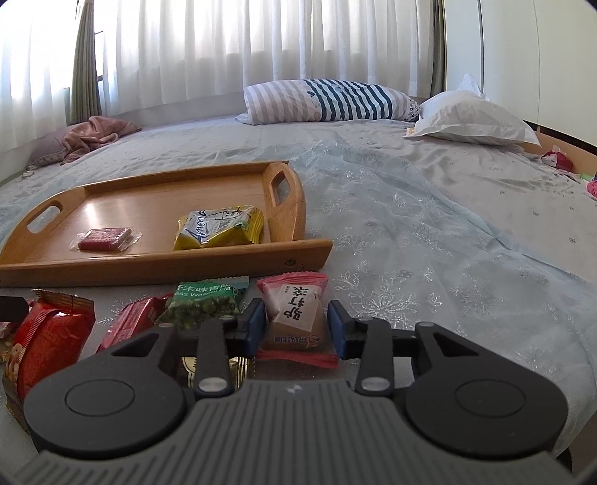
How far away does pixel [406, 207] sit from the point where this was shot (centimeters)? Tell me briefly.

Looking through the camera, pixel [406, 207] is about 30.1 cm away.

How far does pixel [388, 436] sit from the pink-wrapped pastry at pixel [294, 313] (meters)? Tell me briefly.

Between the pink-wrapped pastry at pixel [294, 313] and pixel [388, 436], the distance is 0.091 m.

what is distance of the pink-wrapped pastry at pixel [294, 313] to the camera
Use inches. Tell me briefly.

The pink-wrapped pastry at pixel [294, 313] lies at roughly 5.1 in from the camera.

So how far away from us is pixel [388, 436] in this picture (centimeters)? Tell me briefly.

Relative to the camera, pixel [388, 436] sits at a depth of 4.0 cm.

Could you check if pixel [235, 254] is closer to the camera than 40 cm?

yes

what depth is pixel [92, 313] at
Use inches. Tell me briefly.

Pixel [92, 313] appears at a camera distance of 4.6 in.

